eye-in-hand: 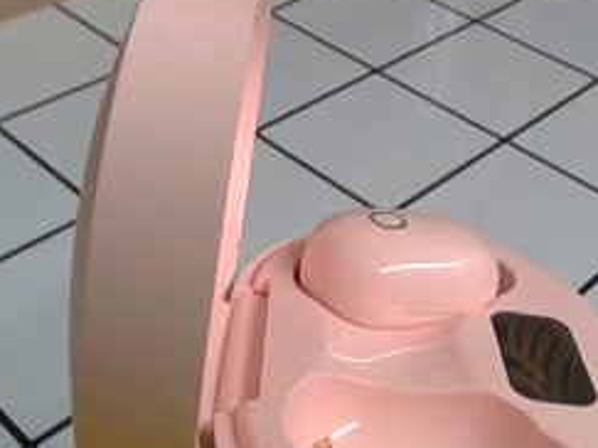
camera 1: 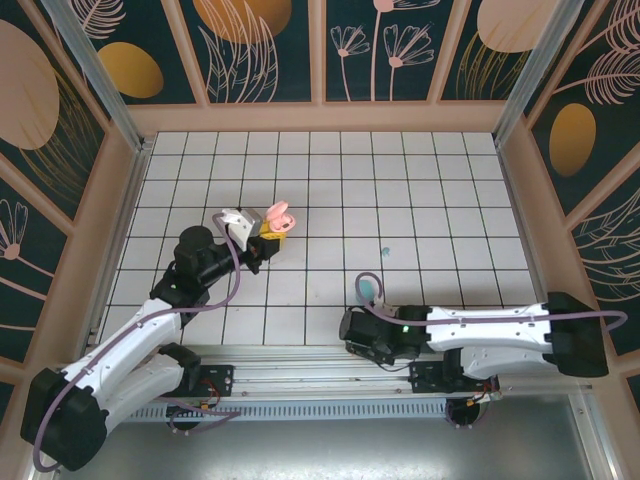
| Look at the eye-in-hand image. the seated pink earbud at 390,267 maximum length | 2.1 centimetres |
